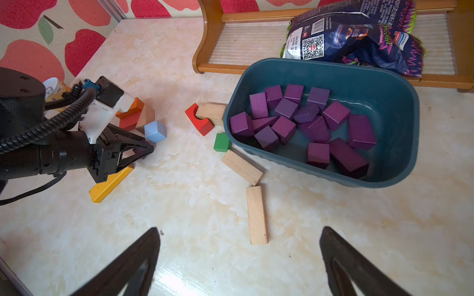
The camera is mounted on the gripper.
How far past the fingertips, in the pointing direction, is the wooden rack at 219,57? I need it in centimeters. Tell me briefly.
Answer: 40.8 cm along the approach axis.
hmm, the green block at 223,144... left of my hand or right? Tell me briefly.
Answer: Left.
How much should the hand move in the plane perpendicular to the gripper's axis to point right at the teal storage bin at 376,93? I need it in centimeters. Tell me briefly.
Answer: Roughly 21.2 cm right and 3.7 cm up.
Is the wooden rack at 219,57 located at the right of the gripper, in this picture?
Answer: No.
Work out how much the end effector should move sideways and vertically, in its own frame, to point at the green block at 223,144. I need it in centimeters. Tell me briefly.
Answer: The gripper should go 3.0 cm left and 5.3 cm down.
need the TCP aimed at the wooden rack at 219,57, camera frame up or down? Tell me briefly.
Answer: It's up.
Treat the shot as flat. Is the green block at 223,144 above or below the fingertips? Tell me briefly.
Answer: The green block at 223,144 appears above the fingertips in the shot.
